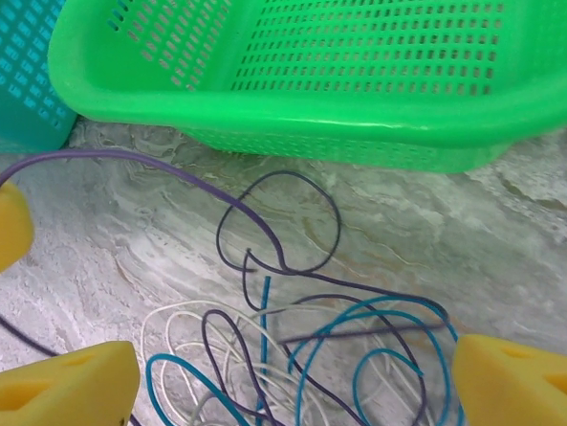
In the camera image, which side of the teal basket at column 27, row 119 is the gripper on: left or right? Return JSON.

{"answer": "right"}

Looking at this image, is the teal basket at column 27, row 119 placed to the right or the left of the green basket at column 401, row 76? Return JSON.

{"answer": "left"}

